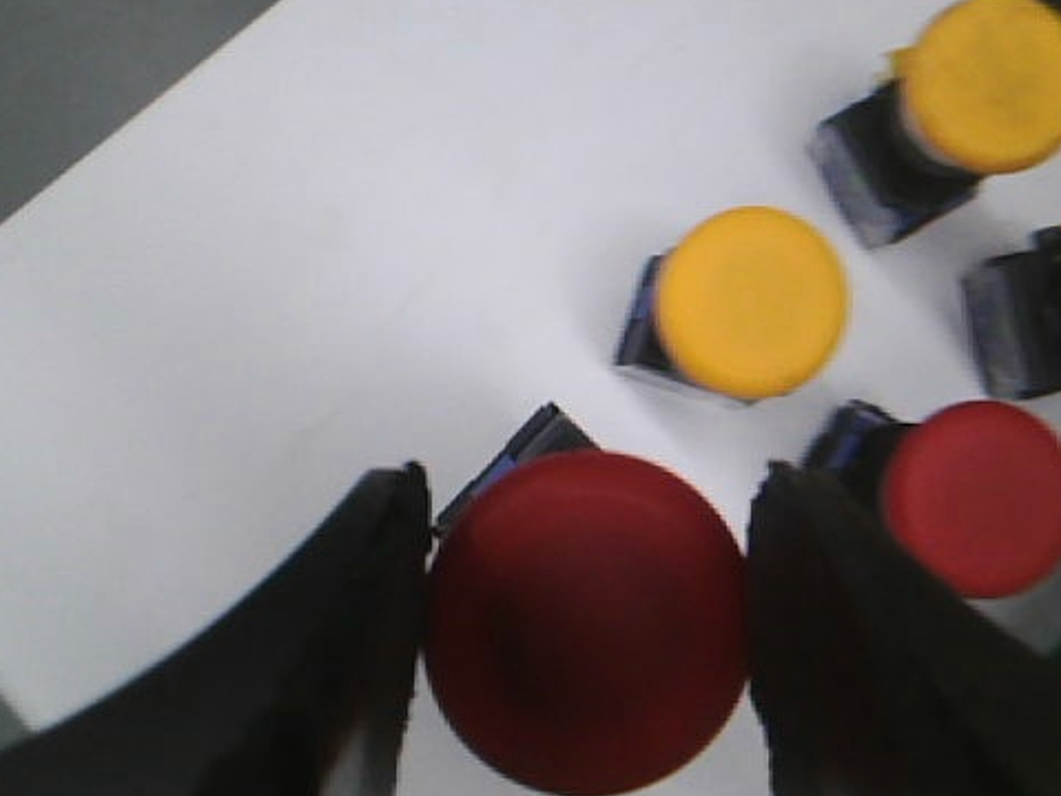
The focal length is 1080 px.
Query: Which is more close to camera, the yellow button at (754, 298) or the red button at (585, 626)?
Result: red button
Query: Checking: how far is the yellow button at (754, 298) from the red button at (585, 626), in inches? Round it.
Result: 4
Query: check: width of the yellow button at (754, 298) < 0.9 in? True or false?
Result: false
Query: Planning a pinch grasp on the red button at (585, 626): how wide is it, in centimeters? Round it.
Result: 3
